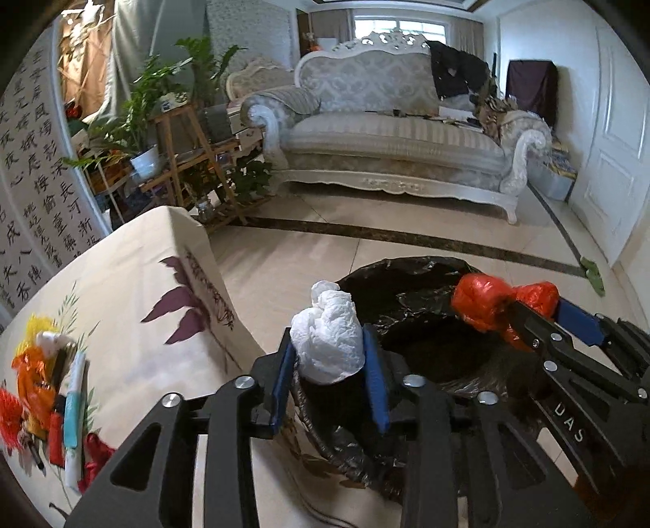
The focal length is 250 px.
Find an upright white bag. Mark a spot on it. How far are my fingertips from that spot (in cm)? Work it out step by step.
Where the fingertips would meet: at (327, 338), depth ~ 13.1 cm
Upright white bag: at (328, 345), depth ~ 10.3 cm
Forward = object depth - fingertip depth = 10.3 - 13.1 = -2.8 cm
Right of the fingertips ~ 0.0 cm
Down from the fingertips ~ -0.4 cm
Straight-line distance = sqrt(forward**2 + right**2 + down**2) = sqrt((-2.8)**2 + 0.0**2 + (-0.4)**2) = 2.8 cm
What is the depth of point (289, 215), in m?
1.43
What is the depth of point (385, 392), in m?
0.07
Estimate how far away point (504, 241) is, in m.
1.14
